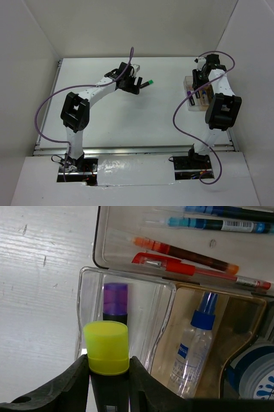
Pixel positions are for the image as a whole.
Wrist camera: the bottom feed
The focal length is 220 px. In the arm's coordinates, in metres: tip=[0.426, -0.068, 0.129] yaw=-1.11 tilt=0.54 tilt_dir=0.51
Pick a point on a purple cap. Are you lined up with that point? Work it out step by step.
Purple cap: pixel (115, 300)
Going straight down, the gripper lands at: (109, 360)
Gap right in the image ≈ 0.000 m
Gap up in the image ≈ 0.023 m
Image right, in the arm's axes = (cos(yaw), sin(yaw)) = (cos(-1.11), sin(-1.11)) = (0.445, -0.896)
Image up, in the arm's axes = (-sin(yaw), cos(yaw)) = (0.896, 0.445)
Move = gap right × image right + gap up × image up = 0.000 × (0.445, -0.896) + 0.023 × (0.896, 0.445) = (0.021, 0.010) m
New position = tip + move = (0.426, -0.068) + (0.021, 0.010) = (0.447, -0.058) m
Distance to move = √(0.021² + 0.010²) = 0.023 m
Lined up (within 0.02 m)? 0.023 ≥ 0.02, so no
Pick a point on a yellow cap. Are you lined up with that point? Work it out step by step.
Yellow cap: pixel (107, 349)
Going straight down, the gripper lands at: (109, 360)
Gap right in the image ≈ 0.001 m
Gap up in the image ≈ 0.015 m
Image right, in the arm's axes = (cos(yaw), sin(yaw)) = (cos(-1.11), sin(-1.11)) = (0.445, -0.896)
Image up, in the arm's axes = (-sin(yaw), cos(yaw)) = (0.896, 0.445)
Move = gap right × image right + gap up × image up = 0.001 × (0.445, -0.896) + 0.015 × (0.896, 0.445) = (0.014, 0.006) m
New position = tip + move = (0.426, -0.068) + (0.014, 0.006) = (0.440, -0.062) m
Distance to move = √(0.014² + 0.006²) = 0.015 m
Lined up (within 0.02 m)? 0.015 < 0.02, so yes
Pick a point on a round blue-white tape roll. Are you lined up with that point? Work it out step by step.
Round blue-white tape roll: pixel (263, 375)
Going straight down, the gripper lands at: (109, 360)
Gap right in the image ≈ 0.135 m
Gap up in the image ≈ -0.034 m
Image right, in the arm's axes = (cos(yaw), sin(yaw)) = (cos(-1.11), sin(-1.11)) = (0.445, -0.896)
Image up, in the arm's axes = (-sin(yaw), cos(yaw)) = (0.896, 0.445)
Move = gap right × image right + gap up × image up = 0.135 × (0.445, -0.896) + (-0.034) × (0.896, 0.445) = (0.030, -0.136) m
New position = tip + move = (0.426, -0.068) + (0.030, -0.136) = (0.456, -0.204) m
Distance to move = √(0.030² + (-0.136)²) = 0.139 m
Lined up (within 0.02 m)? 0.139 ≥ 0.02, so no
